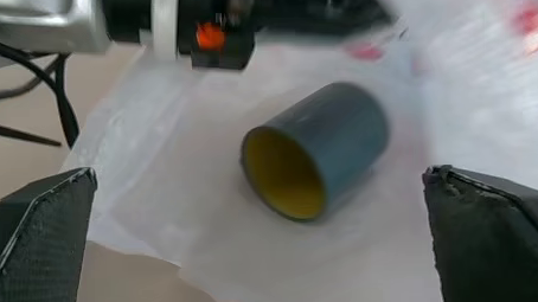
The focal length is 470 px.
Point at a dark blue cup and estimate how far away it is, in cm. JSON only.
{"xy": [315, 151], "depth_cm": 28.5}
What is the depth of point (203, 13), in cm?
20.1
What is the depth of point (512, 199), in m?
0.074
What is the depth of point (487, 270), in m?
0.076
